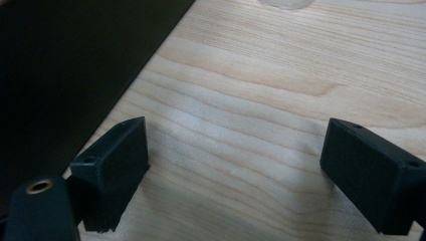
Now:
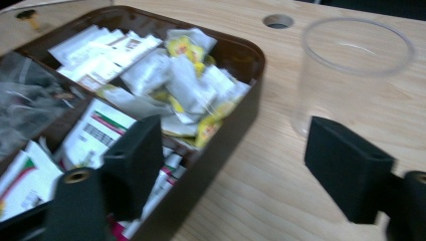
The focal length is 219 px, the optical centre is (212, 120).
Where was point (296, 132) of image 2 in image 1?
[260, 1]
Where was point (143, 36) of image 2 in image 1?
out of view
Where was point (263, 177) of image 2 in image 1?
[217, 56]
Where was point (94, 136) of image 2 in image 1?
out of view
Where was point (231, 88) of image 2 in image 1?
out of view
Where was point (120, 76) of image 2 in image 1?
out of view
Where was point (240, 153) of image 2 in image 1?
[182, 31]
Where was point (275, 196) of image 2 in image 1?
[236, 76]
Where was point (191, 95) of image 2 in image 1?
out of view
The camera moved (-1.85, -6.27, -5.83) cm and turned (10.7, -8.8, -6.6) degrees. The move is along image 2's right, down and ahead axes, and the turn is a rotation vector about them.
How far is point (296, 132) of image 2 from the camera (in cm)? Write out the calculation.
In image 1: (260, 1)
Lens distortion: small
Corrected for the turn = (260, 1) rotated by (-10.7, 8.8, 6.6) degrees = (302, 53)
Parallax in y = 53 - 132 = -79 px
Pixels from centre = 53 - 120 = -67 px
Depth = (focal length * move down - pixels from centre * move ahead) / parallax = (219 * (-6.27) - (-67) * (-5.83)) / (-79) = (-1373.13 - 390.61) / (-79) = -1763.74 / (-79) = 22.3 cm
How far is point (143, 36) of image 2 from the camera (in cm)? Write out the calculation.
In image 1: out of view, so can't triangulate
Estimated depth ≈ 30.7 cm
